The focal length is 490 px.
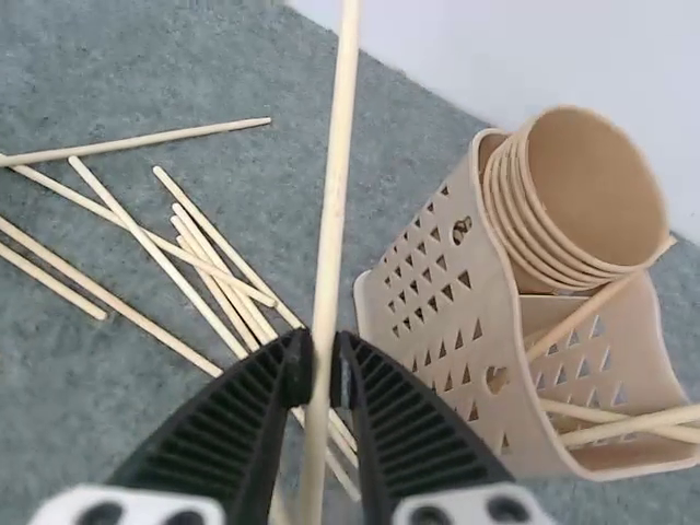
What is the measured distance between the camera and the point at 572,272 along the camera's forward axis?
20.3 centimetres

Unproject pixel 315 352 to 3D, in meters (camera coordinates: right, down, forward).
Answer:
(-0.012, 0.024, 0.130)

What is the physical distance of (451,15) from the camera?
0.42 meters

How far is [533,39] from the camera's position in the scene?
41.4 centimetres

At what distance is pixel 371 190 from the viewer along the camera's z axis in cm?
40.6

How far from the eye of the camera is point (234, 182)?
36.1cm

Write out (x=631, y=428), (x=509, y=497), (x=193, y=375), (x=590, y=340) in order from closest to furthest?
(x=509, y=497) < (x=631, y=428) < (x=590, y=340) < (x=193, y=375)

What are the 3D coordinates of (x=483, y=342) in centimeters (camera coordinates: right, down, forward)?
(5.2, 3.4, 21.0)

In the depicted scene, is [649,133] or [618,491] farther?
[649,133]

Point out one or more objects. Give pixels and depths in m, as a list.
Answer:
- cups (579, 198): 0.236 m
- basket (459, 296): 0.230 m

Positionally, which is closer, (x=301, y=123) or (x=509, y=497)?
(x=509, y=497)

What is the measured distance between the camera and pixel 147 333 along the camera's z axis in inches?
11.36

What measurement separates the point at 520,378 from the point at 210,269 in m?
0.21

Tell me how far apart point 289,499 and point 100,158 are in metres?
0.25

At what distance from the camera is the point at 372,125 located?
0.44 meters

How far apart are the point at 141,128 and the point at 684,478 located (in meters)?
0.49

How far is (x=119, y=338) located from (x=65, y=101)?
179 millimetres

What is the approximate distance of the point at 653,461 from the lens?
0.19m
